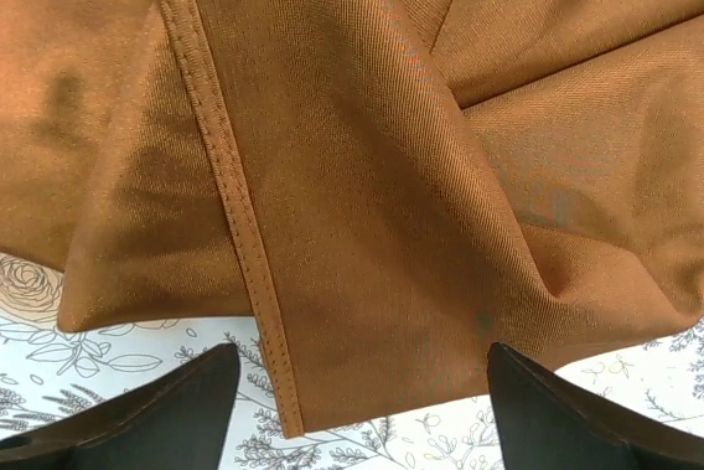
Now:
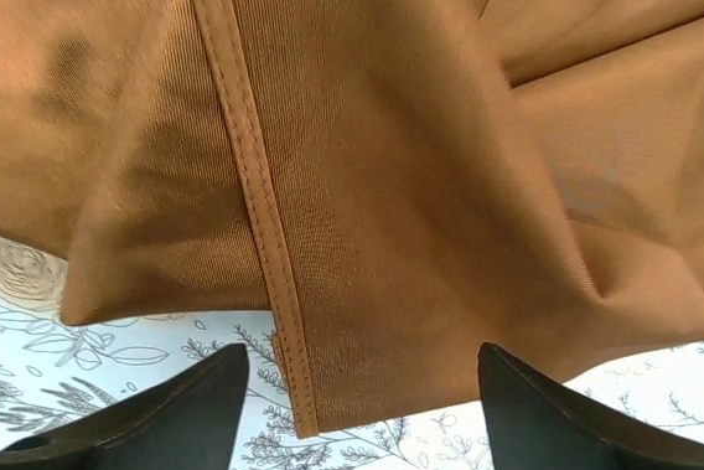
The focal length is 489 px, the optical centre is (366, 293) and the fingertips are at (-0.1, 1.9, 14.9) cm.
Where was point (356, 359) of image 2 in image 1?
[337, 361]
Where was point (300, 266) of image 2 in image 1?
[279, 274]
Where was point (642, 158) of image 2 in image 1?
[597, 166]
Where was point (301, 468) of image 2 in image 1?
[292, 469]
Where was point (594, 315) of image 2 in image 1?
[551, 314]
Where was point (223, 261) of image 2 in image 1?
[207, 270]
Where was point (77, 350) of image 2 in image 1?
[76, 358]
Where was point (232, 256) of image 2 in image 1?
[215, 265]
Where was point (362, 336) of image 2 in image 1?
[341, 339]
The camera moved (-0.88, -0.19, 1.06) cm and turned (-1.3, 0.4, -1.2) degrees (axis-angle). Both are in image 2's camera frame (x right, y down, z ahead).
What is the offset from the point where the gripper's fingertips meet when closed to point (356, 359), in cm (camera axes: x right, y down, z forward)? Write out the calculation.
Same point in image 1: (337, 361)
Lens distortion: small
Without the rotation = (337, 361) rotated by (1.3, -0.4, 1.2) degrees = (332, 349)
Parallax in x = 332 - 356 = -24 px
Pixels from centre = 332 - 366 = -34 px
Depth = (focal length * move right - pixels from centre * move ahead) / parallax = (489 * (-0.88) - (-34) * 1.06) / (-24) = (-430.32 - (-36.04)) / (-24) = -394.28 / (-24) = 16.4 cm
Right of the camera = (x - centre x) * depth / focal length = (356 - 366) * 16.4 / 489 = -0.3 cm
Down from the camera = (y - centre y) * depth / focal length = (359 - 293) * 16.4 / 489 = 2.2 cm
Offset = (right, down, depth) - fingertips = (-0.3, 2.2, 16.4) - (-0.1, 1.9, 14.9) = (-0.2, 0.3, 1.5) cm
Is that point where the fingertips would close? maybe
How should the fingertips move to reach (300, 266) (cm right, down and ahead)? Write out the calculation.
Same point in image 1: (279, 274)
Lens distortion: small
Without the rotation = (279, 274) rotated by (1.3, -0.4, 1.2) degrees = (276, 261)
Parallax in x = 276 - 300 = -24 px
Pixels from centre = 276 - 366 = -90 px
Depth = (focal length * move right - pixels from centre * move ahead) / parallax = (489 * (-0.88) - (-90) * 1.06) / (-24) = (-430.32 - (-95.4)) / (-24) = -334.92 / (-24) = 14.0 cm
Right of the camera = (x - centre x) * depth / focal length = (300 - 366) * 14.0 / 489 = -1.9 cm
Down from the camera = (y - centre y) * depth / focal length = (266 - 293) * 14.0 / 489 = -0.8 cm
Offset = (right, down, depth) - fingertips = (-1.9, -0.8, 14.0) - (-0.1, 1.9, 14.9) = (-1.8, -2.7, -0.9) cm
Is that point where the fingertips would close? no
